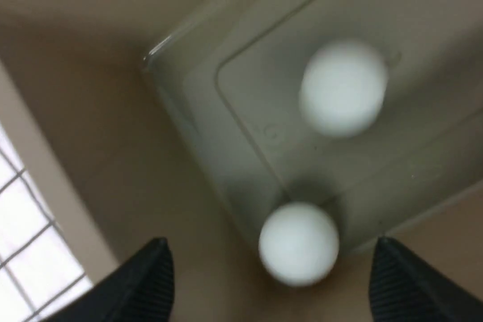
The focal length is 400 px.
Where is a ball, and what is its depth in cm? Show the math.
Position in the image: (298, 243)
Edge pixels: (279, 281), (319, 207)
Apparent span = sqrt((319 - 279)**2 + (281 - 207)**2) = 84 px
True span ~ 5.1 cm
Distance from the camera = focal length * true span / apparent span = 400 * 5.1 / 84 = 24.3 cm
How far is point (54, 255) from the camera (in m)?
0.286
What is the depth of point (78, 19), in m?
0.213
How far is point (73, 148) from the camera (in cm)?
18.0
